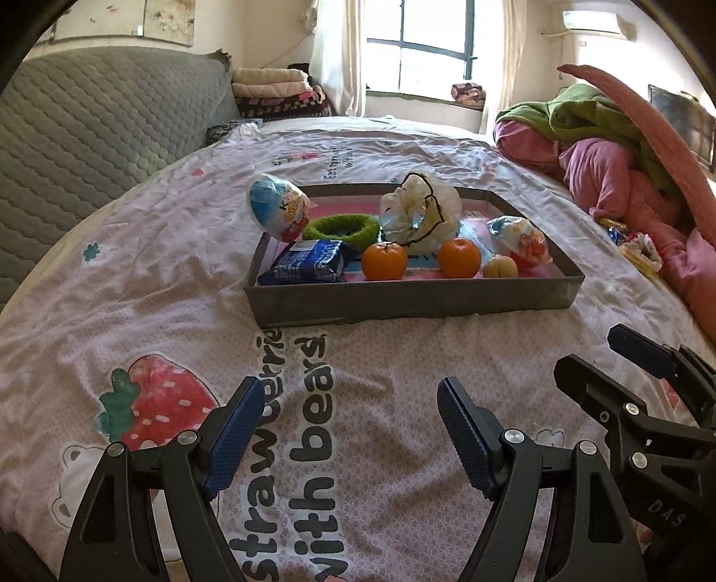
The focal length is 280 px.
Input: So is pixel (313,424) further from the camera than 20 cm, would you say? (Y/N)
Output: N
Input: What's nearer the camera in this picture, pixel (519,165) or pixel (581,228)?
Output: Pixel (581,228)
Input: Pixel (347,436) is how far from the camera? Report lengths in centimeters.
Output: 13.8 cm
